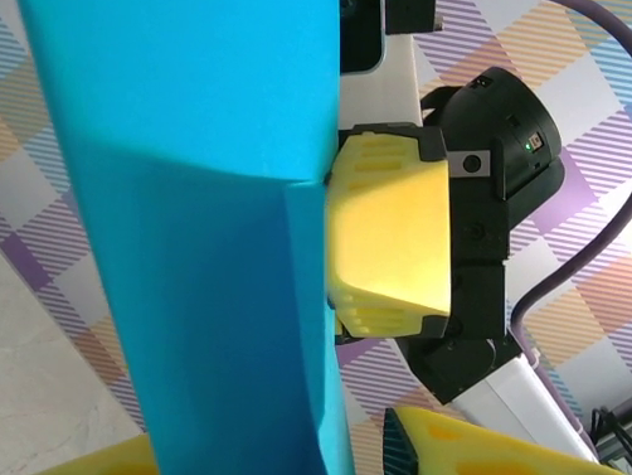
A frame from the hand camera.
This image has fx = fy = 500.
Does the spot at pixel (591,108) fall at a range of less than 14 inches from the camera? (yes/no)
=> No.
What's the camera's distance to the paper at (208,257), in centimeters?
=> 5.3 centimeters.
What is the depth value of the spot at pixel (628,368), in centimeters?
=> 70.6 centimeters.
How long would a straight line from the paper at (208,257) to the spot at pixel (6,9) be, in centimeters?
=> 81.1 centimeters.
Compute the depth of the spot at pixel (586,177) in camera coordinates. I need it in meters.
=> 0.661 meters.
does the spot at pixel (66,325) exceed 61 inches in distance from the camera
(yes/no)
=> No.
